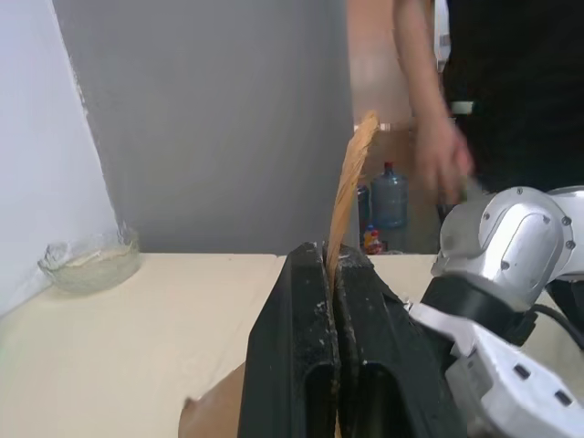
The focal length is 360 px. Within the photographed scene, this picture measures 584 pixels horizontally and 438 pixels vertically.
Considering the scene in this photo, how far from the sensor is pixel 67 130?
680mm

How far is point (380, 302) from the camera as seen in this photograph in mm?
67

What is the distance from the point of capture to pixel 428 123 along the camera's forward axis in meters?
0.610

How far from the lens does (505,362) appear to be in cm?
15.3

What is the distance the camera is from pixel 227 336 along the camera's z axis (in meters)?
0.455

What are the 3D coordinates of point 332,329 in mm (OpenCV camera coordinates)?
(7, 19, 62)

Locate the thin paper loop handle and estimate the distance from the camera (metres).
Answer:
[349,178], 0.079 metres

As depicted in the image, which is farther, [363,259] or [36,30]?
[36,30]

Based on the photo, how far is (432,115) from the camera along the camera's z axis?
1.990 ft

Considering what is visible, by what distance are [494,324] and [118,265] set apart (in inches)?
23.02

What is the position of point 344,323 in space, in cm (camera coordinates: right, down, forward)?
(0.9, 1.8, 6.3)

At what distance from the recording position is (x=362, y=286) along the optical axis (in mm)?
71

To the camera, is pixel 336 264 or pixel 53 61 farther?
pixel 53 61

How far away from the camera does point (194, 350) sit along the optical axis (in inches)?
17.16

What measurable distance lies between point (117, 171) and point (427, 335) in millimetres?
726

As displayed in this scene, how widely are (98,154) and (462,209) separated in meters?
0.739

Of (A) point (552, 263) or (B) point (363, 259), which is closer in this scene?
(B) point (363, 259)

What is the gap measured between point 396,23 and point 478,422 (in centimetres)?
67.8
